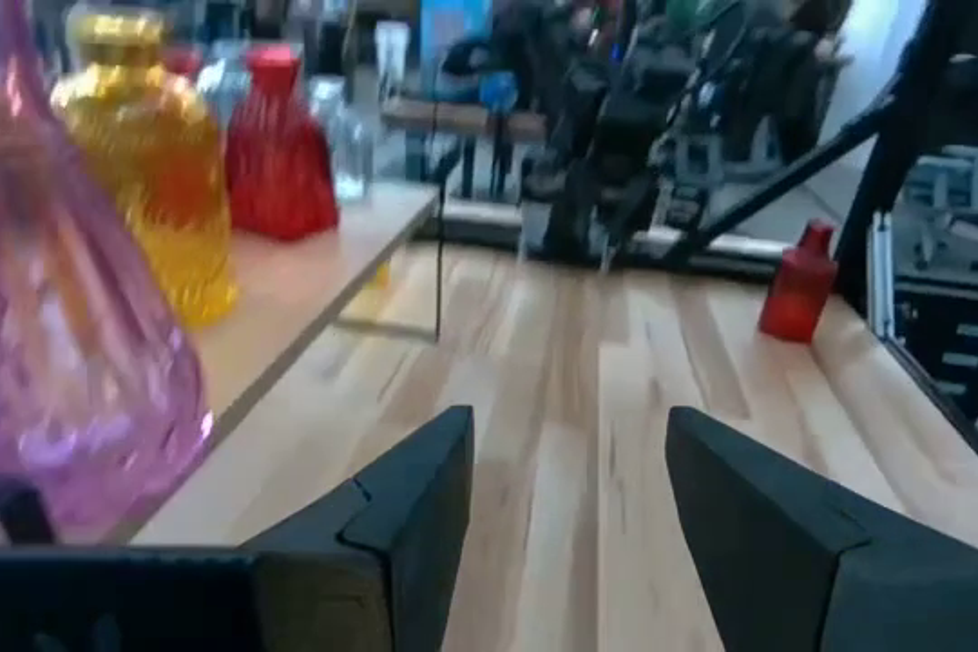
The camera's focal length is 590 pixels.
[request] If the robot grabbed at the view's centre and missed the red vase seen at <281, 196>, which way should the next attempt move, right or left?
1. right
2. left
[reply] 2. left
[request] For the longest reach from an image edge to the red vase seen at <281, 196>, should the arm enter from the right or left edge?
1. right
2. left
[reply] 1. right
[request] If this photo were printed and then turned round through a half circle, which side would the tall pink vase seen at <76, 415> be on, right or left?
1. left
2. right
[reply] 2. right
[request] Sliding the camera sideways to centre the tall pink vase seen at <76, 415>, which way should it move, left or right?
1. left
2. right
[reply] 1. left
